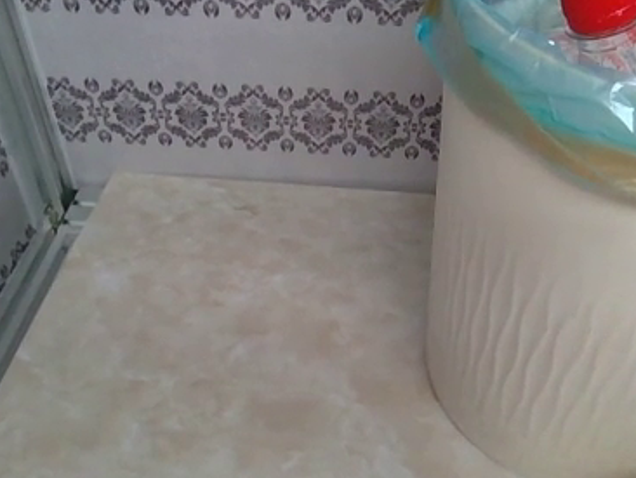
- From the spot at (282, 310), how far is the spot at (329, 332) (centimeters)? Round it. Spell it out.
- five centimetres
- distance from camera to the spot at (282, 310) (centimeters)? Round it. Spell it out.
- fifty-seven centimetres
- Tell me the distance from the viewpoint to the spot at (600, 23). (Unit: centimeters) Round it. Spell it out.
- twenty-five centimetres
